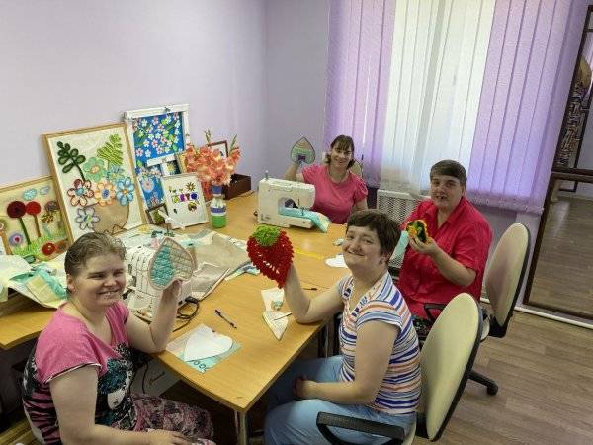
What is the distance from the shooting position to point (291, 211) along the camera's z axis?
254 cm

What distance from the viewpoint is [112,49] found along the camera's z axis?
2215 millimetres

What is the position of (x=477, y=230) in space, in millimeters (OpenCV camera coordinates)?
(811, 38, 1979)

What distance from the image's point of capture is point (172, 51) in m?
2.57

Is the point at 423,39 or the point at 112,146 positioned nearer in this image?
the point at 112,146

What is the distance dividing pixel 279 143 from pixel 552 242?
218cm

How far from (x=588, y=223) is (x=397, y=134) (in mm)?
1407

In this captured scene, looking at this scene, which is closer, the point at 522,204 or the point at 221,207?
the point at 221,207

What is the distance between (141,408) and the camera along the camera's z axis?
5.13ft

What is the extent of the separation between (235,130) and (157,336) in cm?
209

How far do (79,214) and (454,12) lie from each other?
8.10 ft

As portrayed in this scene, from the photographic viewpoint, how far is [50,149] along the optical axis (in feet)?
6.61

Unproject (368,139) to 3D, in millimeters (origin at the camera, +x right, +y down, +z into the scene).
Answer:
(530, -611, 3271)

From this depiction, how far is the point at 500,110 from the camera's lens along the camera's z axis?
2807mm

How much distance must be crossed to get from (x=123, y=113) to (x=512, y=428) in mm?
2568

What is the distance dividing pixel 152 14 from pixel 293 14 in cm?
121

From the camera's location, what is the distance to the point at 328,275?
2.04 m

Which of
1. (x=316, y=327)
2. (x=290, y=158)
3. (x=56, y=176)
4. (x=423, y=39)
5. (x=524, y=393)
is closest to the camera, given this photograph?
(x=316, y=327)

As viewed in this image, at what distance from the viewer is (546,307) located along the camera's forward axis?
10.3 ft

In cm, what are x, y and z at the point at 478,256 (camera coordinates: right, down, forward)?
(81, 15, 197)

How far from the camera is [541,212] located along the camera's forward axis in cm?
291

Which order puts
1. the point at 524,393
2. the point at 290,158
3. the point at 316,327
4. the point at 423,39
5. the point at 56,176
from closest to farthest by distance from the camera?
the point at 316,327 → the point at 56,176 → the point at 524,393 → the point at 423,39 → the point at 290,158

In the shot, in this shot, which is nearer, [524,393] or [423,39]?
[524,393]
